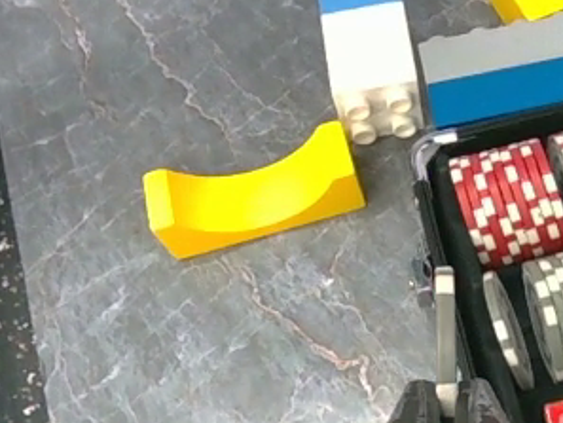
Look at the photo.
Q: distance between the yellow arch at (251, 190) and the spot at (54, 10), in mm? 145 mm
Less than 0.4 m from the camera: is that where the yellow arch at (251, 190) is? yep
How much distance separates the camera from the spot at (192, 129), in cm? 35.5 cm
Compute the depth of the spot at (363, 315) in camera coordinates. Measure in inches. 11.7 in
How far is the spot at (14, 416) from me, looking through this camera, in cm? 31.7 cm
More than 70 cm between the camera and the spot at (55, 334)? nope
